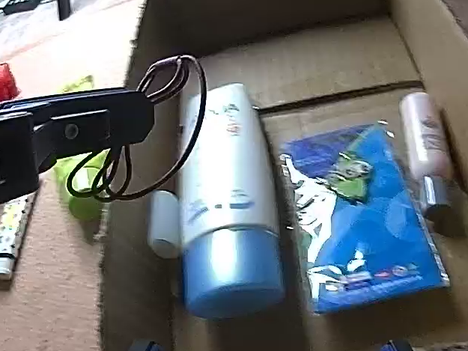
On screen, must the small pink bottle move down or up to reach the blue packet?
down
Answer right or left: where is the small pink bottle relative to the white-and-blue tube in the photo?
right
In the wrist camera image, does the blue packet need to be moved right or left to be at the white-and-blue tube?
left
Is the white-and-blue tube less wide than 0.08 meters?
yes
